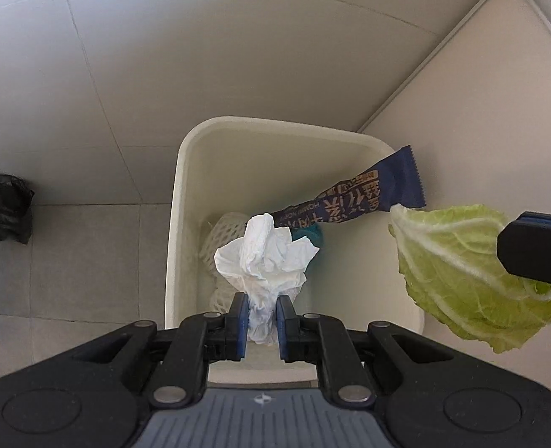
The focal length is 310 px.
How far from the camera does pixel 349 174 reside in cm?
31.3

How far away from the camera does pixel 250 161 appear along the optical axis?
290 millimetres

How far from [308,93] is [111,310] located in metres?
0.51

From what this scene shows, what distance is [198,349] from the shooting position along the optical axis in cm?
7.6

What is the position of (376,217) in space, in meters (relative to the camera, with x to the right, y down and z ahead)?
(0.098, -0.006, 0.291)

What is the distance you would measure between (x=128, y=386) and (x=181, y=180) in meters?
0.19

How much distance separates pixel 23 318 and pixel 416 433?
0.72 metres

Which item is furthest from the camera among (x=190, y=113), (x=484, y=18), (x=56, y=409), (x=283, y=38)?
(x=190, y=113)

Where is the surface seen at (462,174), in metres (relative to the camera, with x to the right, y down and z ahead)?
(0.160, -0.043, 0.226)

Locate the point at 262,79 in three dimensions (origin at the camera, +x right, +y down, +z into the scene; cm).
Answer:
(-1.3, -15.4, 30.5)

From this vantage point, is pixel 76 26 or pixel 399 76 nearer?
pixel 76 26

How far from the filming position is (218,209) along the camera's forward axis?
0.36 m

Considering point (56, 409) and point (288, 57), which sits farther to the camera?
point (288, 57)

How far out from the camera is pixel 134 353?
71 millimetres

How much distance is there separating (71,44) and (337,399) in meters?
0.34

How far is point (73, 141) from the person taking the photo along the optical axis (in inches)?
14.24

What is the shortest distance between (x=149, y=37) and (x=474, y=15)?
0.30 metres

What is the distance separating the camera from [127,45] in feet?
0.78

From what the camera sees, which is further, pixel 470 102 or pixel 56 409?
pixel 470 102

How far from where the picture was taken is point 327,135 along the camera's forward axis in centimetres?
26.6

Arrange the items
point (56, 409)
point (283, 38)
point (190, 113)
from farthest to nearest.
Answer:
point (190, 113)
point (283, 38)
point (56, 409)

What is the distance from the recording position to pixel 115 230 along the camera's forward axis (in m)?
0.56

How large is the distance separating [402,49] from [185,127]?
0.27m
